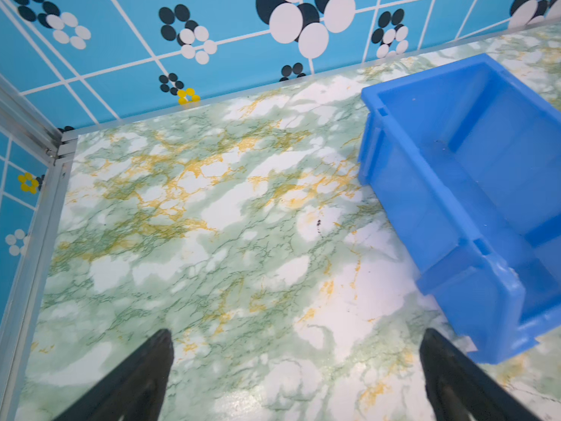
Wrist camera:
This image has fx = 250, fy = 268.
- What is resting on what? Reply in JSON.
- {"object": "blue bin", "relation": "on", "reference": "marbled surface"}
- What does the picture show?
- It shows an open blue plastic container on a marble-patterned surface, seen from above a gripper's two dark fingers.
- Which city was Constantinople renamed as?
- Constantinople became known as Istanbul.
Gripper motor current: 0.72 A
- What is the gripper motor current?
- The gripper motor current is 0.72 A.
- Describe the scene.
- A blue plastic bin sits on the right side of a green, white and yellow marbled surface. Behind it is a blue backdrop with white lines and black, white and yellow flower-like designs, and a metal-looking strip runs along the left side. Two dark, blurry gripper fingers show at the bottom edge.
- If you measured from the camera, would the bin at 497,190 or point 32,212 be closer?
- The bin at 497,190
